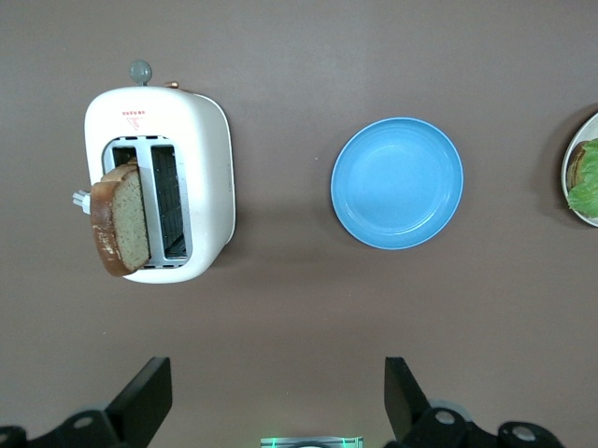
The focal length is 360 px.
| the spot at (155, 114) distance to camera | 376 mm. |
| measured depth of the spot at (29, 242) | 578 mm. |
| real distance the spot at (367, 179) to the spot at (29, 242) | 549 mm. |
